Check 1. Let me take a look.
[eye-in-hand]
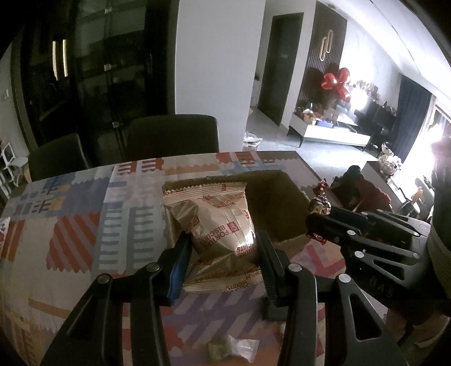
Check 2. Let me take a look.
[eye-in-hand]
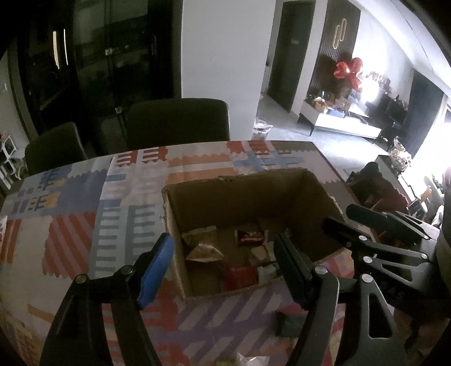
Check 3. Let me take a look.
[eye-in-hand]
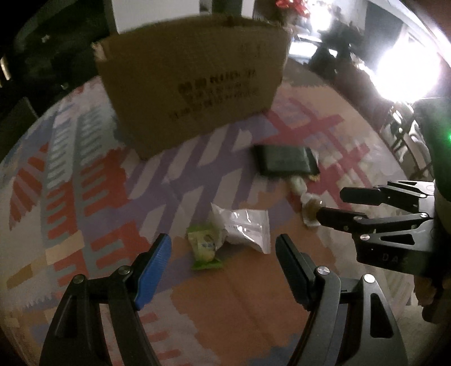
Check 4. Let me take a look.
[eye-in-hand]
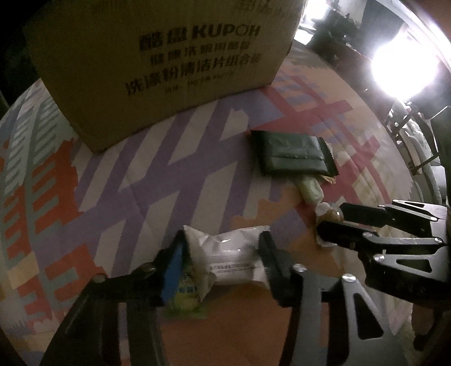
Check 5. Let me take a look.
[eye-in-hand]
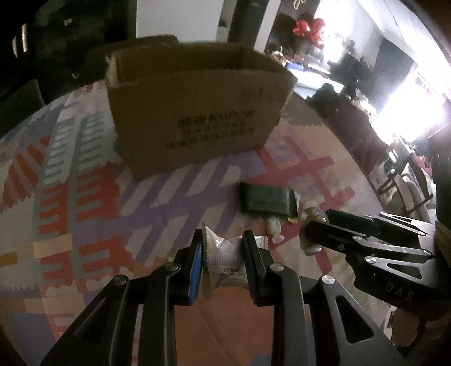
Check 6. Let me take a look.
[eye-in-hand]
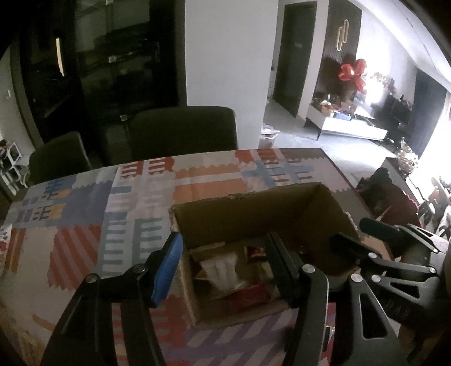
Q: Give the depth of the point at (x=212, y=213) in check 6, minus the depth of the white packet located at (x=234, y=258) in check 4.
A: 13.0 centimetres
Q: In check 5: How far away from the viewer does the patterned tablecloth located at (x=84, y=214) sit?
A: 18.8 centimetres
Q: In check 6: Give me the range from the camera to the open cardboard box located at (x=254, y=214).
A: 25.9 centimetres
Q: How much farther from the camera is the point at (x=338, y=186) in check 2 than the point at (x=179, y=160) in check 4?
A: 32.0 centimetres
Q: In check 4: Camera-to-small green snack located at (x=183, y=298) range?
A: 9.7 centimetres
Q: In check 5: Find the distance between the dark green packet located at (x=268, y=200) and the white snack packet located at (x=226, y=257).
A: 15.1 centimetres
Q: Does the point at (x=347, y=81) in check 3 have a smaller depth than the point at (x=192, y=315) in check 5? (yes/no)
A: no
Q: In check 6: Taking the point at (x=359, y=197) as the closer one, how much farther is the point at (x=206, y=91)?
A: 61.5 centimetres
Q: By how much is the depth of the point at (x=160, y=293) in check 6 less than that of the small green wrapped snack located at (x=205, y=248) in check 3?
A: 9.1 centimetres
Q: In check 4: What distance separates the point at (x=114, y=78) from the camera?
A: 8.0 centimetres
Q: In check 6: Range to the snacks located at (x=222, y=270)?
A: 25.8 centimetres
